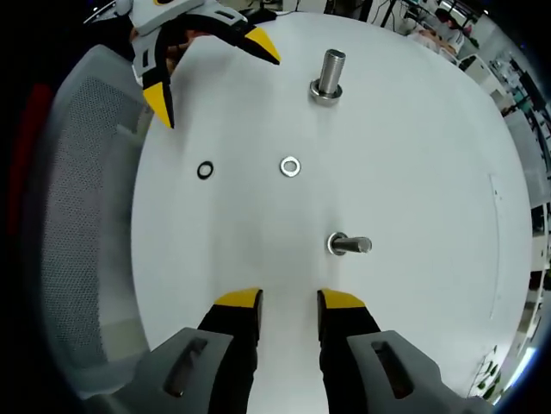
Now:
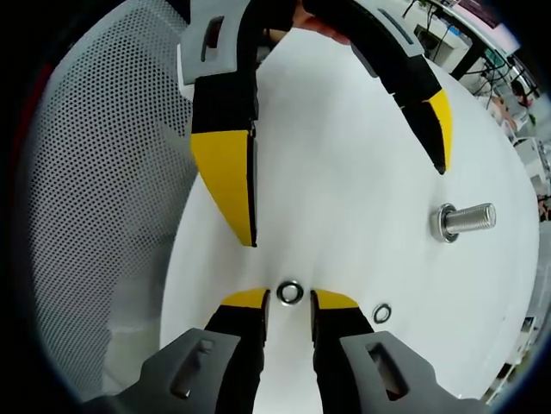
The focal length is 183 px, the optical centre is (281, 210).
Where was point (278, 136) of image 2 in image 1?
[190, 97]
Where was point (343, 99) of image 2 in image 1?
[228, 63]
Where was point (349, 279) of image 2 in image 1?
[250, 147]
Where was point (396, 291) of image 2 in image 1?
[299, 147]
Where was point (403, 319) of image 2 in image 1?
[324, 170]
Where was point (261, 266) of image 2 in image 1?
[188, 162]
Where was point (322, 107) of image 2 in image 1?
[215, 72]
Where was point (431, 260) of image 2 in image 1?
[329, 120]
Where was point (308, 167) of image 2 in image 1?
[208, 102]
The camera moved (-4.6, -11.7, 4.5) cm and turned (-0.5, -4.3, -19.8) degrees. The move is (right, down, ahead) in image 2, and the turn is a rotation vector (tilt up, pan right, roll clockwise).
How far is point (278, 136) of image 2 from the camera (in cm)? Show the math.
In image 1: (190, 97)
Lens distortion: too large to triangulate
Estimated depth ≈ 14.1 cm
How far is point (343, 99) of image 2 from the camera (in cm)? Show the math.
In image 1: (228, 63)
Lens distortion: too large to triangulate
Estimated depth ≈ 14.8 cm
